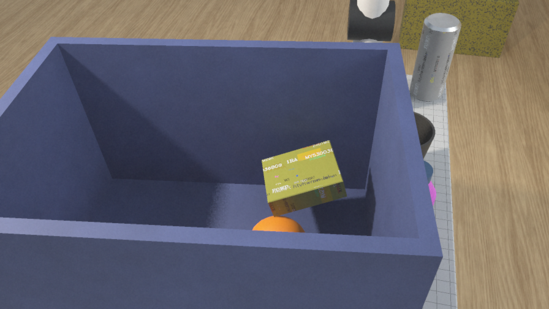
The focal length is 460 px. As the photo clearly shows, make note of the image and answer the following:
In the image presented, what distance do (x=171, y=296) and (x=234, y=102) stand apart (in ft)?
0.811

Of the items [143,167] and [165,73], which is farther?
[143,167]

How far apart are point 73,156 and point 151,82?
13.0 centimetres

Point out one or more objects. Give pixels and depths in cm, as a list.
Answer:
- can (434, 56): 69.9 cm
- box (302, 179): 51.4 cm

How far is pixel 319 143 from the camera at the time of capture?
0.550 metres

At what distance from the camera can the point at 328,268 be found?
0.321m

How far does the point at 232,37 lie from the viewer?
2.516m

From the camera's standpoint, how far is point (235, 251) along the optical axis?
31.6 centimetres

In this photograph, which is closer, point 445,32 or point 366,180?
point 366,180

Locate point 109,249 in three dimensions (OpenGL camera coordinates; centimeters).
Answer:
(-11.7, -6.7, -32.7)

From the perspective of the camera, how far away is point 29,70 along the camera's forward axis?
0.467 metres

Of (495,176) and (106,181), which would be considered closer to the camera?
(106,181)

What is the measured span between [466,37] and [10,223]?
232.4 centimetres

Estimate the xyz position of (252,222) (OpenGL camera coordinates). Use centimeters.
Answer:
(-2.9, -8.7, -59.4)

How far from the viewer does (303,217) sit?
0.596 metres

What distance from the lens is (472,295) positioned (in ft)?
4.611

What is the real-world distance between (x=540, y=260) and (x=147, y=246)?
1.520 meters

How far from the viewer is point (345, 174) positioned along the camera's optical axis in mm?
610
